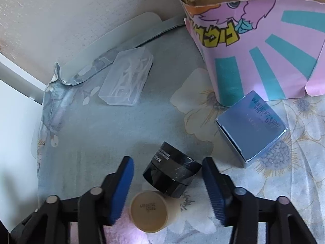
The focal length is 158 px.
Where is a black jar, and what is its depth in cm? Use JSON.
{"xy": [171, 172], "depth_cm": 10.4}
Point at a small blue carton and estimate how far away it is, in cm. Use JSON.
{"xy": [250, 128], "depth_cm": 9.2}
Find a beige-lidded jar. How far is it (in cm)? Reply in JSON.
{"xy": [148, 214], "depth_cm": 10.4}
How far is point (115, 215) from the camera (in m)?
0.069
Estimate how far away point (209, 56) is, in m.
0.085
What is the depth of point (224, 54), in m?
0.079
